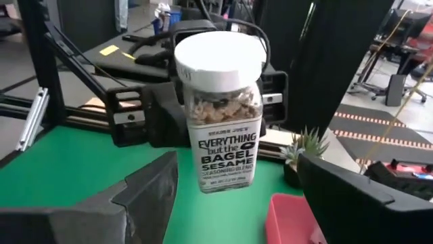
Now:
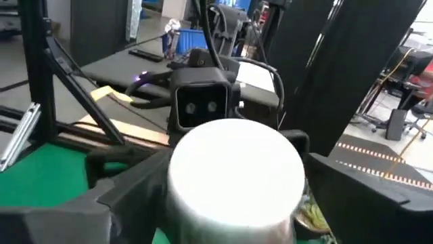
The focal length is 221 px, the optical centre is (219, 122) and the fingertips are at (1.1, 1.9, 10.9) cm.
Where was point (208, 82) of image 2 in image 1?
[200, 28]
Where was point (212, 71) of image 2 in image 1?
[203, 21]
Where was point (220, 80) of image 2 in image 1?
[210, 27]
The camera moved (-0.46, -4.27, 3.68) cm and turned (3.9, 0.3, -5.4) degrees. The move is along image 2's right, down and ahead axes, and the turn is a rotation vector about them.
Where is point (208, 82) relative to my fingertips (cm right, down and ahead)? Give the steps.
In image 1: (200, 28)
Lens distortion: small
Corrected for the turn = (200, 28) rotated by (-3.9, -0.3, 5.4) degrees = (207, 44)
Shift in y = 44 - 82 = -38 px
Pixels from centre = 44 - 122 = -78 px
Depth = (focal length * move down - pixels from centre * move ahead) / shift = (221 * (-4.27) - (-78) * 3.68) / (-38) = (-943.67 - (-287.04)) / (-38) = -656.63 / (-38) = 17.3 cm
Right of the camera = (x - centre x) * depth / focal length = (208 - 219) * 17.3 / 221 = -0.9 cm
Down from the camera = (y - centre y) * depth / focal length = (82 - 122) * 17.3 / 221 = -3.1 cm
From the fingertips = (right, down, depth) - fingertips = (-0.9, -3.1, 17.3) - (1.1, 1.9, 10.9) = (-2.0, -5.0, 6.4) cm
Would the fingertips close on that exact spot? no
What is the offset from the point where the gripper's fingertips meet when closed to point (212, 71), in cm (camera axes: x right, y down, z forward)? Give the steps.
In image 1: (203, 21)
Lens distortion: small
Corrected for the turn = (203, 21) rotated by (-3.9, -0.3, 5.4) degrees = (211, 38)
Shift in y = 38 - 71 = -33 px
Pixels from centre = 38 - 122 = -84 px
Depth = (focal length * move down - pixels from centre * move ahead) / shift = (221 * (-4.27) - (-84) * 3.68) / (-33) = (-943.67 - (-309.12)) / (-33) = -634.55 / (-33) = 19.2 cm
Right of the camera = (x - centre x) * depth / focal length = (212 - 219) * 19.2 / 221 = -0.6 cm
Down from the camera = (y - centre y) * depth / focal length = (71 - 122) * 19.2 / 221 = -4.4 cm
From the fingertips = (right, down, depth) - fingertips = (-0.6, -4.4, 19.2) - (1.1, 1.9, 10.9) = (-1.7, -6.3, 8.3) cm
Would the fingertips close on that exact spot? no
